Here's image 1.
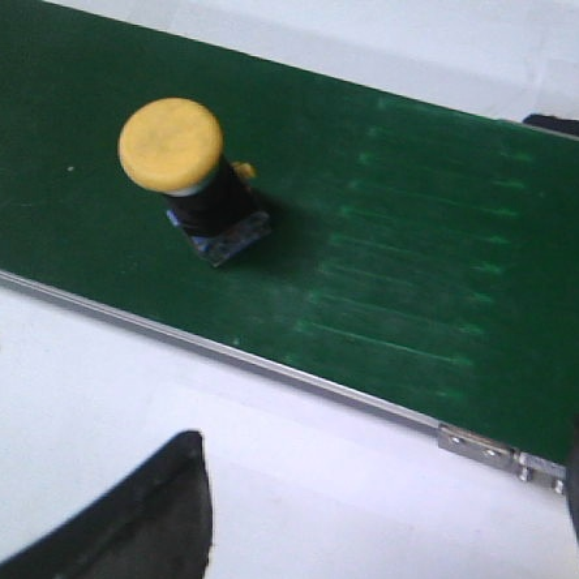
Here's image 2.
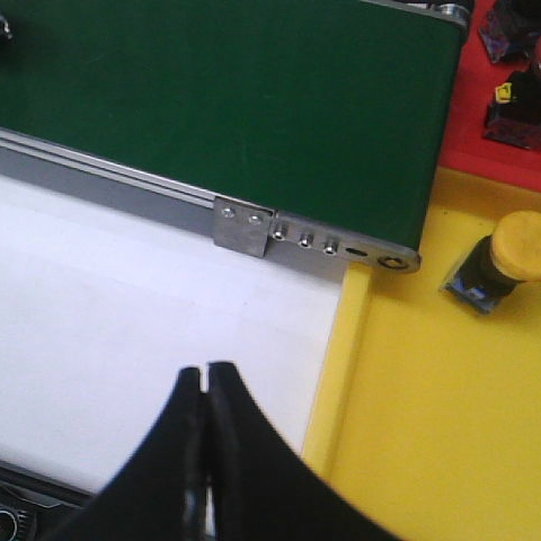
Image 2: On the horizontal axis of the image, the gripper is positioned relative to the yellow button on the left.
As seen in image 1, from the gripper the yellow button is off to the left.
